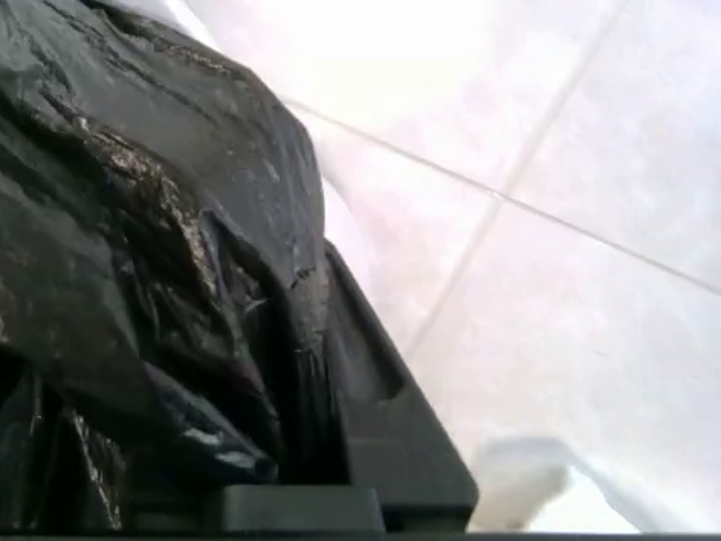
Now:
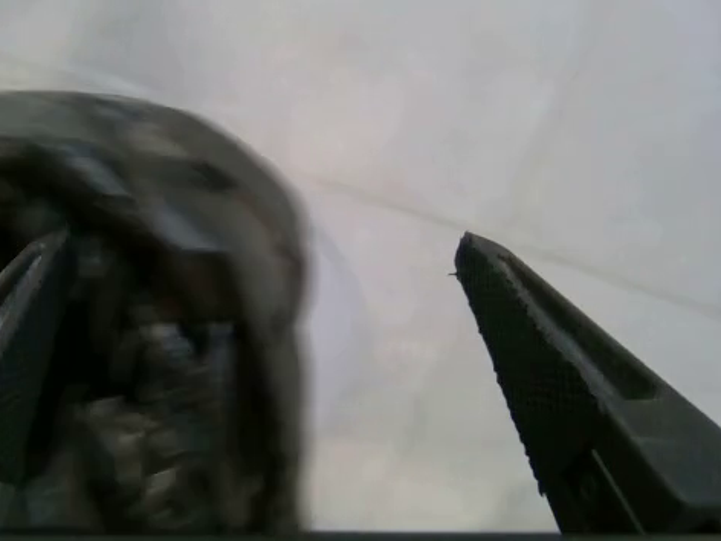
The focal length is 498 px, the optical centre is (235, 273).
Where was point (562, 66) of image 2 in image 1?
[591, 34]
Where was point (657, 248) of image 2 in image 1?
[657, 222]
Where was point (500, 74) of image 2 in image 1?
[530, 34]
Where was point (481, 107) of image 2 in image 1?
[507, 66]
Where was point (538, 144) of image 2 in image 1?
[558, 109]
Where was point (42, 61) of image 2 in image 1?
out of view
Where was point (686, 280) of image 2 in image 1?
[679, 255]
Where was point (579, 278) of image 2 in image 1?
[581, 246]
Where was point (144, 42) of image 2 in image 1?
out of view
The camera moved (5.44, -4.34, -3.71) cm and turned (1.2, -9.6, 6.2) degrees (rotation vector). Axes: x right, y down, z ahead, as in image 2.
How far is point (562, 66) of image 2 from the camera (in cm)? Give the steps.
In image 1: (591, 34)
Lens distortion: small
Without the rotation = (591, 34) rotated by (-1.2, 9.6, -6.2) degrees = (697, -34)
Shift in x = 697 - 562 = 135 px
Pixels from centre = 697 - 235 = 462 px
Depth = (focal length × move right - pixels from centre × move ahead) / shift = (498 × 5.44 - 462 × (-3.71)) / 135 = (2709.12 - (-1714.02)) / 135 = 4423.14 / 135 = 32.8 cm
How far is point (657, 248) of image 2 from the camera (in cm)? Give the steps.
In image 1: (657, 222)
Lens distortion: small
Without the rotation = (657, 222) rotated by (-1.2, 9.6, -6.2) degrees = (814, 166)
Shift in x = 814 - 657 = 157 px
Pixels from centre = 814 - 235 = 579 px
Depth = (focal length × move right - pixels from centre × move ahead) / shift = (498 × 5.44 - 579 × (-3.71)) / 157 = (2709.12 - (-2148.09)) / 157 = 4857.21 / 157 = 30.9 cm
